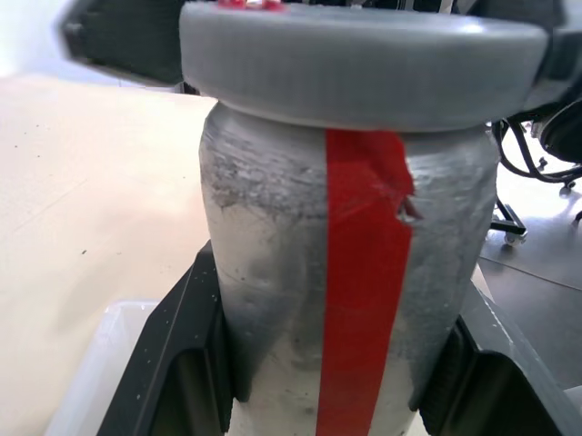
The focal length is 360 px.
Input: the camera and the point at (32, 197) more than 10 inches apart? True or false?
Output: True
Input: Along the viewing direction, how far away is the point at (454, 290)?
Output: About 2.2 inches
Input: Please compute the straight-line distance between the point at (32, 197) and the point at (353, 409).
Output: About 15.9 inches
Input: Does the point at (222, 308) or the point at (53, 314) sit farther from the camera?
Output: The point at (53, 314)
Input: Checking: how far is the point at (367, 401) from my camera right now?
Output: About 2.5 inches
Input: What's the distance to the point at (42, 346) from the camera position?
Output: About 8.4 inches
